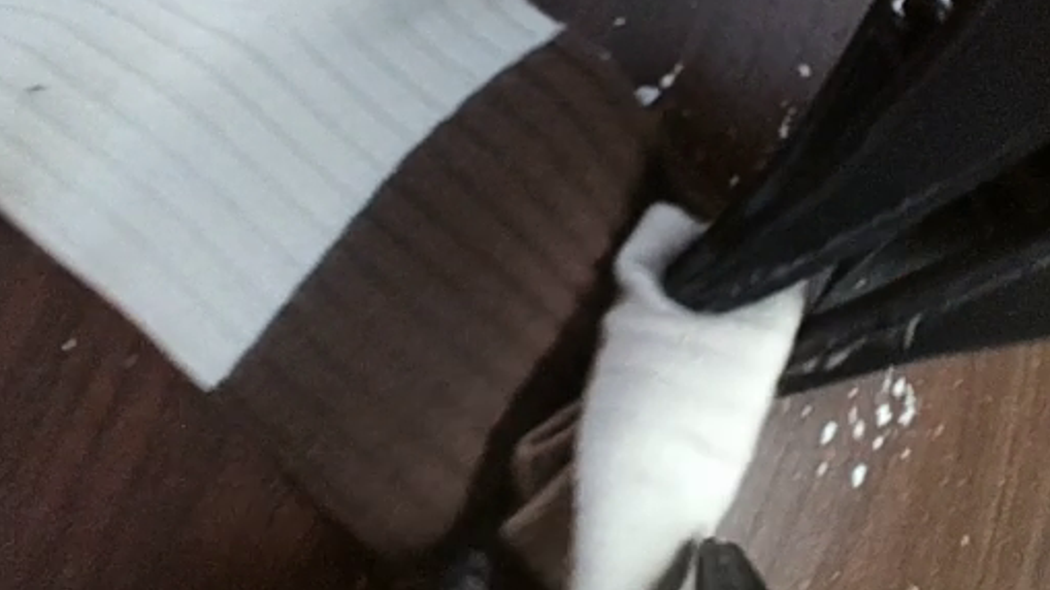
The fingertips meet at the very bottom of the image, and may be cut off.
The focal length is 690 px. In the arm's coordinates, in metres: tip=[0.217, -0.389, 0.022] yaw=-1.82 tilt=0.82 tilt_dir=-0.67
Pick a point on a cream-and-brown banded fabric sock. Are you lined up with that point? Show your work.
Cream-and-brown banded fabric sock: at (260, 85)
Going straight down, the gripper lands at: (600, 572)
Error right in the image: about -0.055 m
Error up in the image: about 0.072 m
Image right, in the arm's axes = (cos(yaw), sin(yaw)) = (cos(-1.82), sin(-1.82)) = (-0.247, -0.969)
Image up, in the arm's axes = (-sin(yaw), cos(yaw)) = (0.969, -0.247)
Move = error right * image right + error up * image up = -0.055 * (-0.247, -0.969) + 0.072 * (0.969, -0.247) = (0.083, 0.036) m
Target = tip + move = (0.217, -0.389) + (0.083, 0.036) = (0.300, -0.353) m
Distance to move = sqrt(0.083^2 + 0.036^2) = 0.090 m
Lined up (within 0.02 m)? 0.090 >= 0.02, so no
